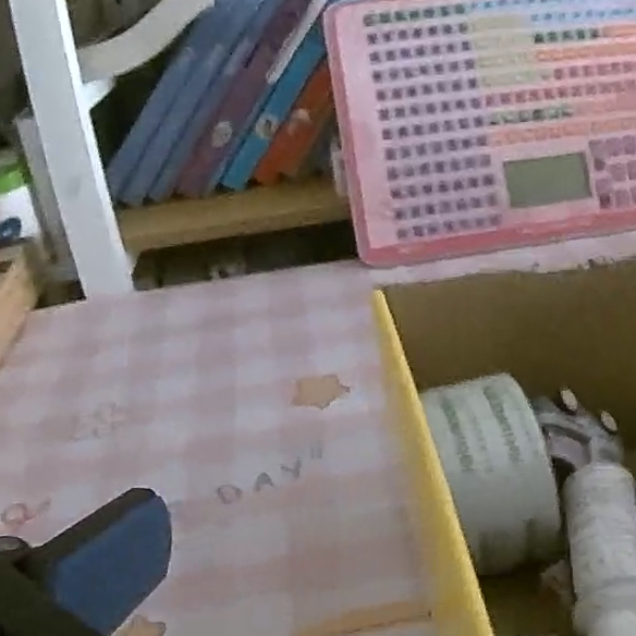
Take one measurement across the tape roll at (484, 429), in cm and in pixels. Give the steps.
Actual span: about 7.8 cm
Edge pixels: (471, 381), (525, 565)
Span in pixels = sqrt((525 - 471)^2 + (565 - 381)^2) = 192 px
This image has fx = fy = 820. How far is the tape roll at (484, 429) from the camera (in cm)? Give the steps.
Depth = focal length * actual span / span in pixels = 820 * 7.8 / 192 = 33.3 cm
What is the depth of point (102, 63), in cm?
59.8
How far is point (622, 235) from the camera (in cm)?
64.8
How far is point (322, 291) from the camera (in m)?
0.613
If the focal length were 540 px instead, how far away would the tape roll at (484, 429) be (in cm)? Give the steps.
Depth = focal length * actual span / span in pixels = 540 * 7.8 / 192 = 21.9 cm
